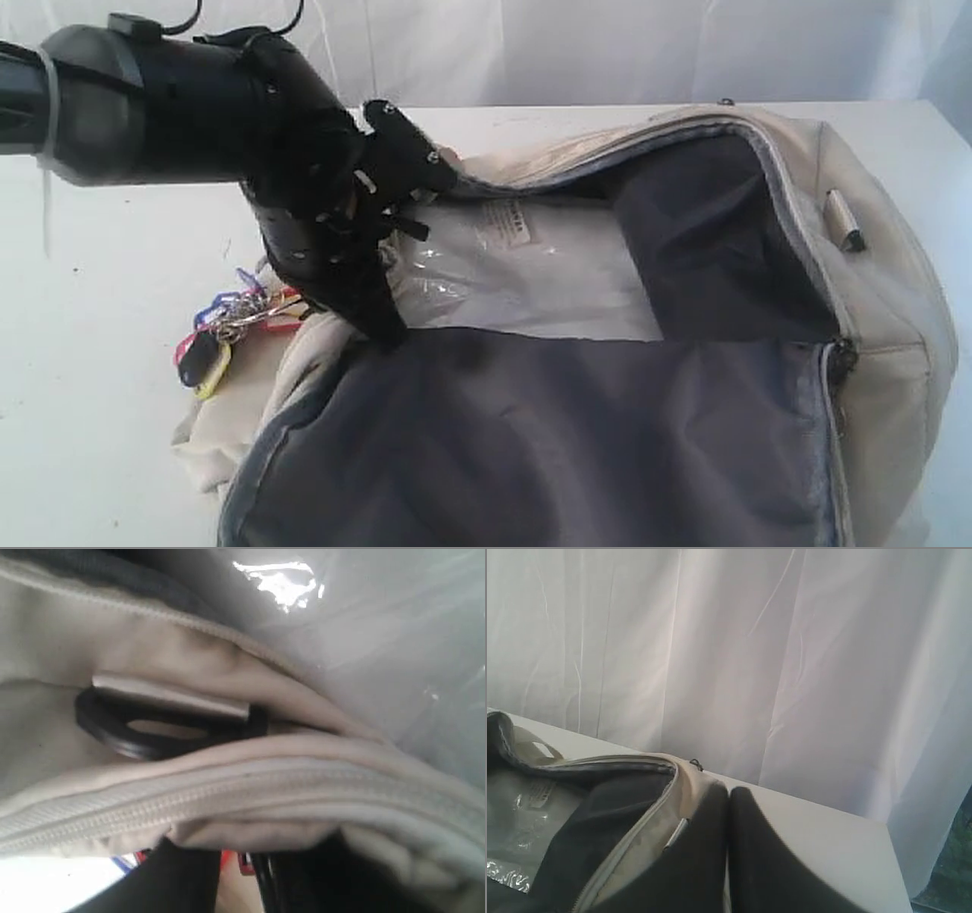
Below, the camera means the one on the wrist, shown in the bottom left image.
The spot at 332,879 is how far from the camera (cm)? around 6.8 cm
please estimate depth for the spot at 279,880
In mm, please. around 70 mm
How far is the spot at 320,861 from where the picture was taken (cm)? around 7.5 cm
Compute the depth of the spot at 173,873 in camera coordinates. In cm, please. around 7.1 cm
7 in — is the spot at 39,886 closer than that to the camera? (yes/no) no
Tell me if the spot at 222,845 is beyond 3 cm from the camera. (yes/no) yes
